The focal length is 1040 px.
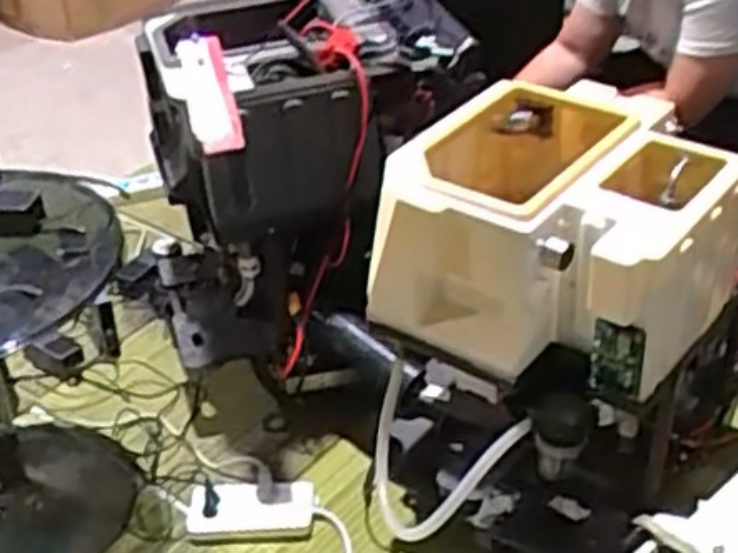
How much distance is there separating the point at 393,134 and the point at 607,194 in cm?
43.8

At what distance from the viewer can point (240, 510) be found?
154.7cm

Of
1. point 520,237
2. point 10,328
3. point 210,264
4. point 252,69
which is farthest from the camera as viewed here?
point 210,264

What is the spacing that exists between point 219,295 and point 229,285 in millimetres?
36

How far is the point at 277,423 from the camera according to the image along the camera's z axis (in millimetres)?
1706

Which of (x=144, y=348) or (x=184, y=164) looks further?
(x=144, y=348)

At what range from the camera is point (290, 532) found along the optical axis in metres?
1.52

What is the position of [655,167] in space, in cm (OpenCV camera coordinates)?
(34.4, -13.1, 123.9)

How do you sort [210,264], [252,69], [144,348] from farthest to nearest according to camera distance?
[144,348], [210,264], [252,69]

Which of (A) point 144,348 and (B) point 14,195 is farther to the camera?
(A) point 144,348

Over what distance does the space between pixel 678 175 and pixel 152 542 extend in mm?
910

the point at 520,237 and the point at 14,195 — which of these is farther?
the point at 14,195

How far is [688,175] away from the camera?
126.8 cm

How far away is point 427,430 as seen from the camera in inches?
60.47

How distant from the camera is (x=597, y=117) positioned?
1392 millimetres

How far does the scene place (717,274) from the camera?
1.20 m

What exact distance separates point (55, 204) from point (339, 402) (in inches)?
22.03

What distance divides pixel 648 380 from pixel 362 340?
51.8cm

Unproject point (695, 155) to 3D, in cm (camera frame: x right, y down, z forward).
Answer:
(40.2, -14.9, 126.8)

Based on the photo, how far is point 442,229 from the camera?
121.2cm

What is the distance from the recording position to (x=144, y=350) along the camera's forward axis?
191.8 centimetres

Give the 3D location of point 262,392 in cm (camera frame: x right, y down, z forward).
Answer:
(-17.9, 19.5, 175.1)

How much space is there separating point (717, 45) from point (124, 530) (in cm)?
110.2
